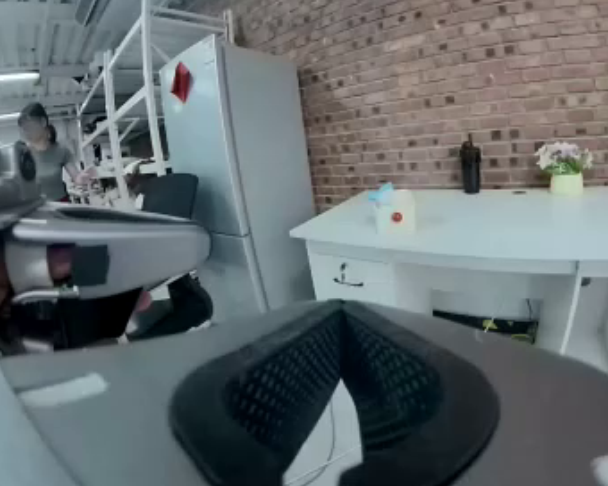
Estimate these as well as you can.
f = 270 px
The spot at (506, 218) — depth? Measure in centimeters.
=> about 67.0 centimeters
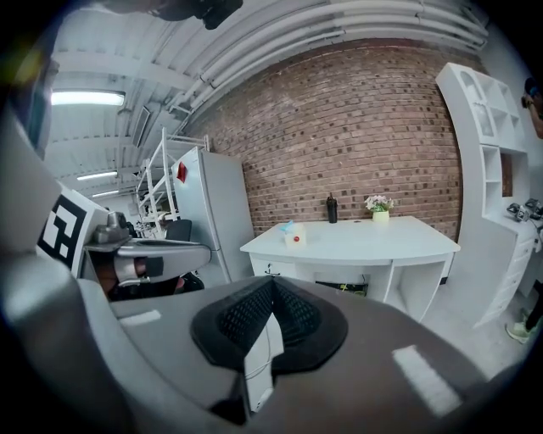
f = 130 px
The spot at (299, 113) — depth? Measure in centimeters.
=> about 96.3 centimeters
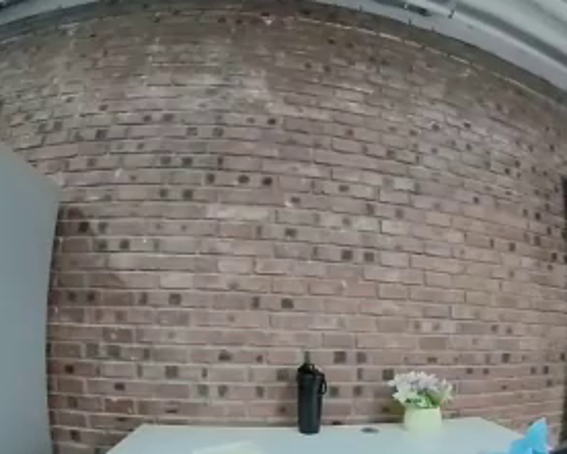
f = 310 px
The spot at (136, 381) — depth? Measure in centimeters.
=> about 85.5 centimeters
